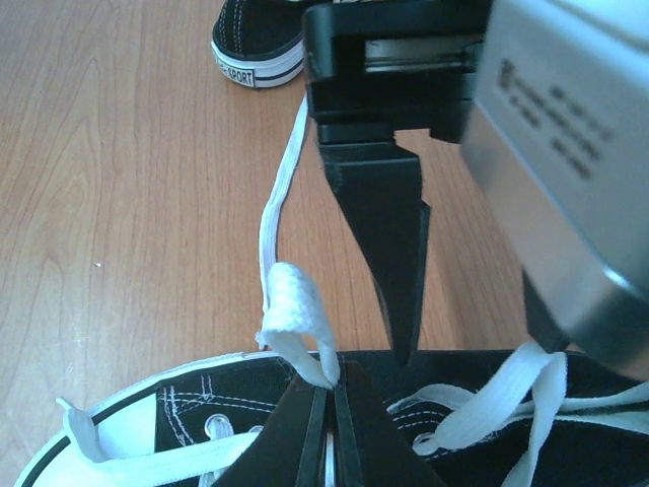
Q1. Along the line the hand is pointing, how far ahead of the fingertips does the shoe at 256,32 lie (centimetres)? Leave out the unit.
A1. 21.9

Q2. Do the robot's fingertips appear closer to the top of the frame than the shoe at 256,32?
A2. no

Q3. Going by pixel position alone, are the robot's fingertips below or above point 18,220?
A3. below

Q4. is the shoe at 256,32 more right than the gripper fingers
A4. no

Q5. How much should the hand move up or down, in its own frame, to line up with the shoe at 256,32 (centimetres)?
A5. up 8.3

